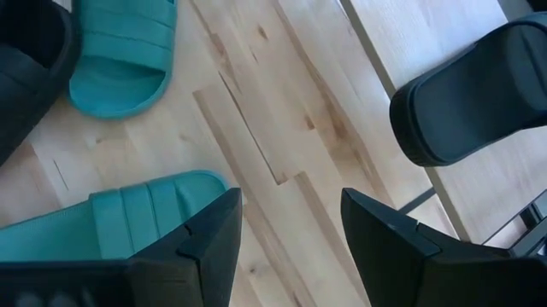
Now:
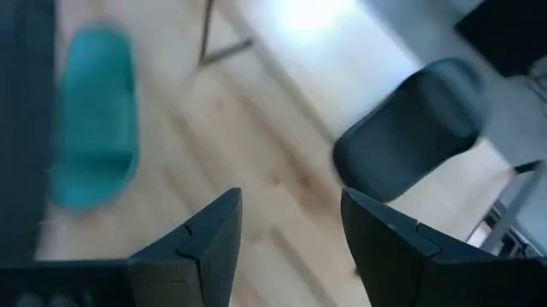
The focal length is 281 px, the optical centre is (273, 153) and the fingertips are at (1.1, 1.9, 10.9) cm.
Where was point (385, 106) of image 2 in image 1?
[461, 58]
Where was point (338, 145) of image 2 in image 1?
[404, 94]
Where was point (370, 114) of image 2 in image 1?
[442, 65]
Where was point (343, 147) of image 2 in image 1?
[407, 99]
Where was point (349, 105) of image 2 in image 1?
[419, 51]
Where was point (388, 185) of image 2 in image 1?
[447, 148]
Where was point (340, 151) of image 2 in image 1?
[405, 101]
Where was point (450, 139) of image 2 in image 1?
[527, 110]
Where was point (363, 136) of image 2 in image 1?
[430, 88]
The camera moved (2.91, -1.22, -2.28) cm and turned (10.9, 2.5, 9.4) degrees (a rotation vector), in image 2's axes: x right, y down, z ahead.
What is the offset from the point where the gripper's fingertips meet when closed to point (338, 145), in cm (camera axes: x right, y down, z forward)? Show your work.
In image 1: (404, 94)
Lens distortion: small
Corrected for the turn = (404, 94) rotated by (-10.9, -2.5, -9.4) degrees = (380, 130)
Disparity in x = 380 - 338 = 42 px
Pixels from centre = 380 - 273 = 107 px
Depth = (focal length × move right - pixels from centre × move ahead) / disparity = (281 × 2.91 - 107 × (-2.28)) / 42 = (817.71 - (-243.96)) / 42 = 1061.67 / 42 = 25.3 cm
Right of the camera = (x - centre x) × depth / focal length = (338 - 273) × 25.3 / 281 = 5.9 cm
Down from the camera = (y - centre y) × depth / focal length = (145 - 153) × 25.3 / 281 = -0.7 cm
From the fingertips = (right, down, depth) - fingertips = (5.9, -0.7, 25.3) - (1.1, 1.9, 10.9) = (4.8, -2.6, 14.4) cm
Is that point where the fingertips would close? no
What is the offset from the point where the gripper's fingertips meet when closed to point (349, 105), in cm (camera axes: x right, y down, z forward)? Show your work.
In image 1: (419, 51)
Lens distortion: small
Corrected for the turn = (419, 51) rotated by (-10.9, -2.5, -9.4) degrees = (383, 90)
Disparity in x = 383 - 349 = 34 px
Pixels from centre = 383 - 273 = 110 px
Depth = (focal length × move right - pixels from centre × move ahead) / disparity = (281 × 2.91 - 110 × (-2.28)) / 34 = (817.71 - (-250.8)) / 34 = 1068.51 / 34 = 31.4 cm
Right of the camera = (x - centre x) × depth / focal length = (349 - 273) × 31.4 / 281 = 8.5 cm
Down from the camera = (y - centre y) × depth / focal length = (105 - 153) × 31.4 / 281 = -5.4 cm
From the fingertips = (right, down, depth) - fingertips = (8.5, -5.4, 31.4) - (1.1, 1.9, 10.9) = (7.4, -7.3, 20.5) cm
Is that point where the fingertips would close? no
